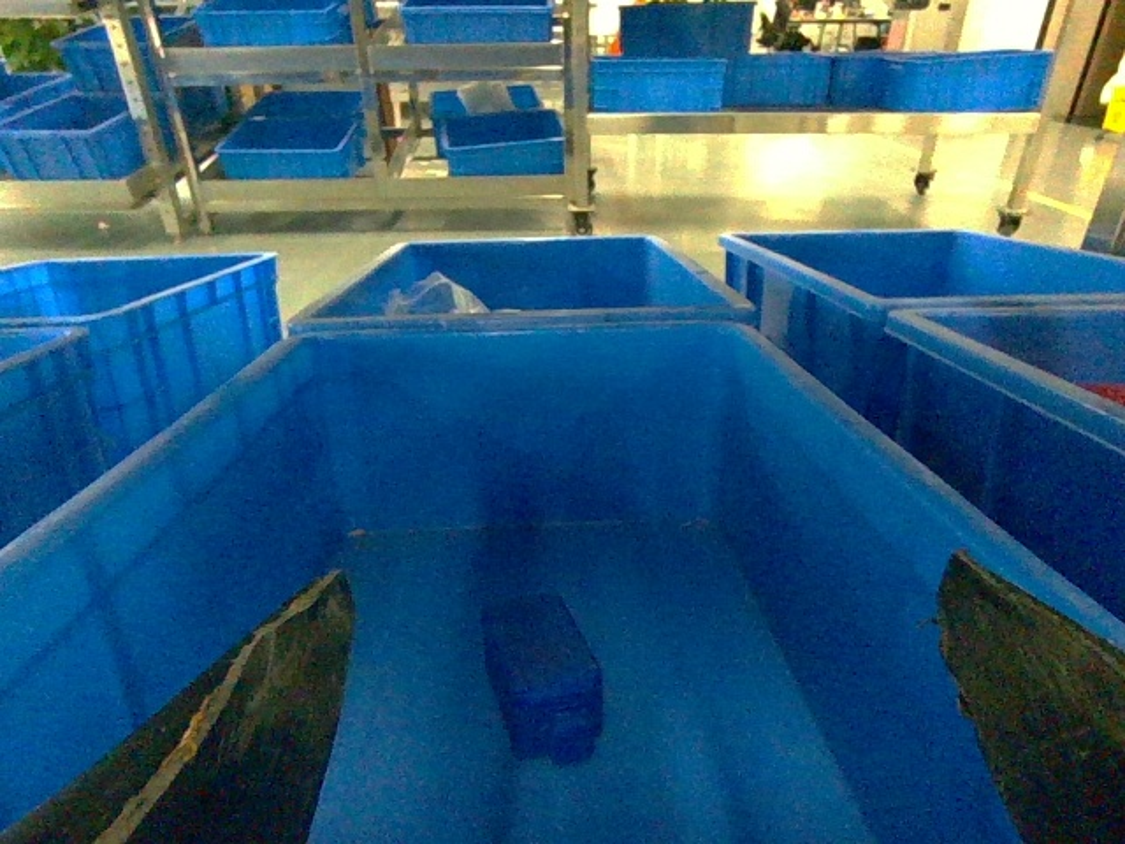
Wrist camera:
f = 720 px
Q: What would you say the width of the small dark-blue rectangular plastic block is, in inches?
A: 2.1
Q: What is the distance between the camera and the big blue plastic bin, in inches?
A: 13.4
Q: How long is the small dark-blue rectangular plastic block physically, in inches?
A: 3.3
Q: How distant is the big blue plastic bin from the small dark-blue rectangular plastic block, in inches?
A: 7.2
